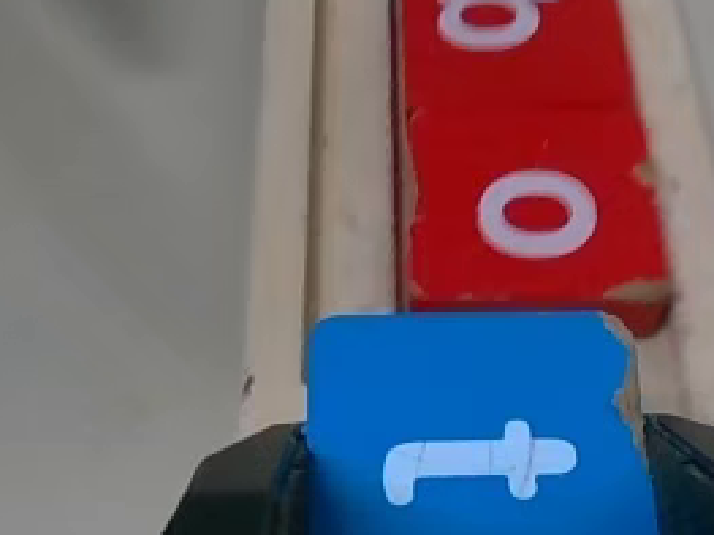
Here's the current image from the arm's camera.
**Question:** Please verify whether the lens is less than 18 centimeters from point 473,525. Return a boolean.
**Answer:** True

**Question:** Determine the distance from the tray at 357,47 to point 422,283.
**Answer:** ~4.9 centimeters

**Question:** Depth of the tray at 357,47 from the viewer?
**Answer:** Close to 16.0 centimeters.

